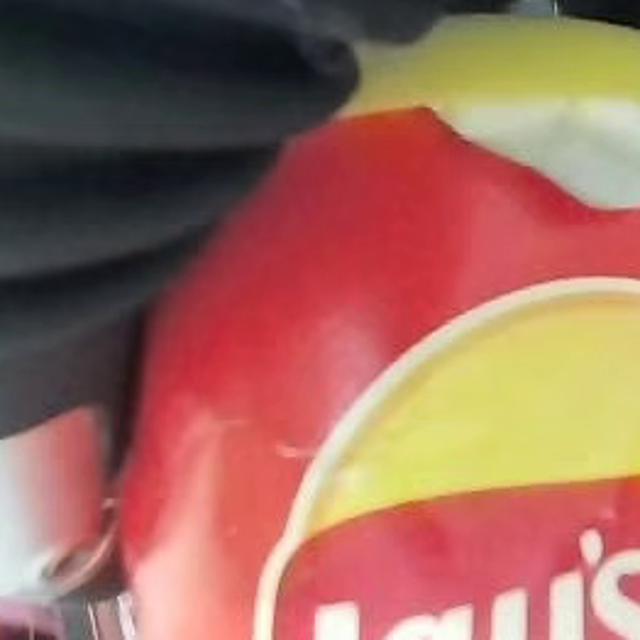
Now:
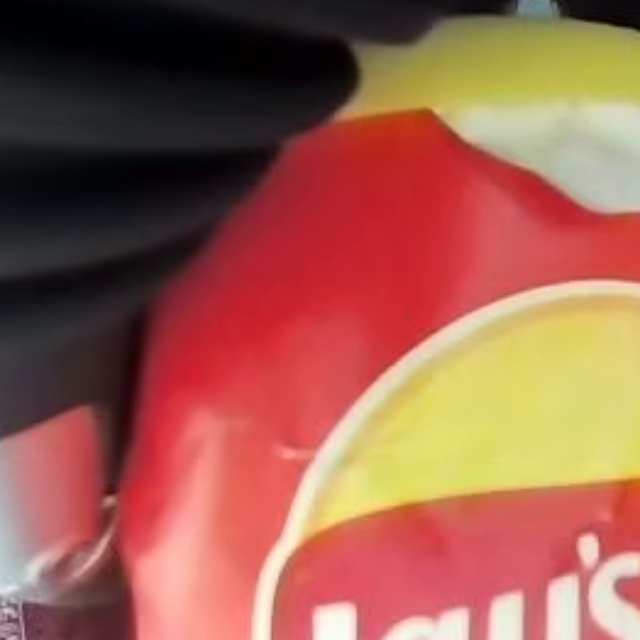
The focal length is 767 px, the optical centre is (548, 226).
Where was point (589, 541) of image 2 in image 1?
moved
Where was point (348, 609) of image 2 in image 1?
moved
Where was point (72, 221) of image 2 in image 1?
on the gripper
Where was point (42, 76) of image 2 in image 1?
on the gripper
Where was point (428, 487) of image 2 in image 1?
moved
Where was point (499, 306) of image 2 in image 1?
moved
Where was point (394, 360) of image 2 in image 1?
moved
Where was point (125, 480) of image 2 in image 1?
on the gripper
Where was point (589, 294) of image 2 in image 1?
moved
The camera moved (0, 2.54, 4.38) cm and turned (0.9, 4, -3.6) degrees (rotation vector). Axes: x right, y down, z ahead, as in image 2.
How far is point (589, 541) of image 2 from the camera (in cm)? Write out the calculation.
Match in image 1: it moved, so can't triangulate
Depth ≈ 6.9 cm
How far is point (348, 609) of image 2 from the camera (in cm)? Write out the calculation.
Match in image 1: it moved, so can't triangulate
Depth ≈ 6.6 cm
